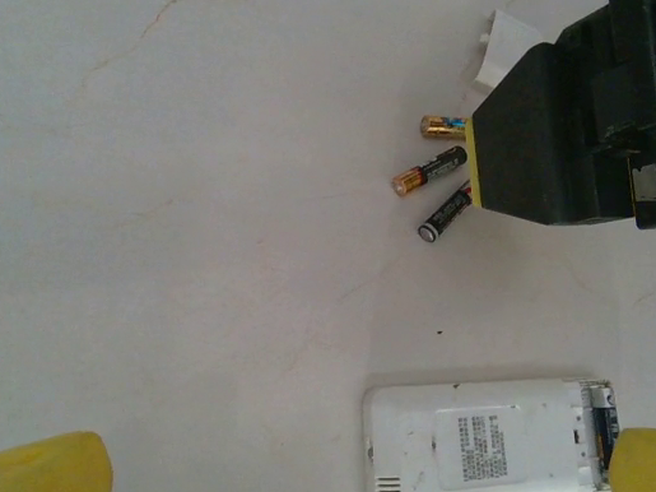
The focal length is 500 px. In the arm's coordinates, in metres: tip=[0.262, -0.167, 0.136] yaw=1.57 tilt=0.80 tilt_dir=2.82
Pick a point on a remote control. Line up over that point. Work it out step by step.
Remote control: pixel (484, 446)
Spot straight below the gripper: (269, 440)
Error right in the picture ~ 0.088 m
Error up in the picture ~ -0.004 m
Picture right, in the arm's axes = (cos(yaw), sin(yaw)) = (cos(1.57), sin(1.57)) = (0.001, 1.000)
Picture up, in the arm's axes = (-sin(yaw), cos(yaw)) = (-1.000, 0.001)
Move = error right * picture right + error up * picture up = 0.088 * (0.001, 1.000) + (-0.004) * (-1.000, 0.001) = (0.004, 0.088) m
New position = tip + move = (0.262, -0.167) + (0.004, 0.088) = (0.266, -0.079) m
Distance to move = sqrt(0.004**2 + 0.088**2) = 0.088 m
Already lined up (within 0.02 m)? 0.088 >= 0.02, so no
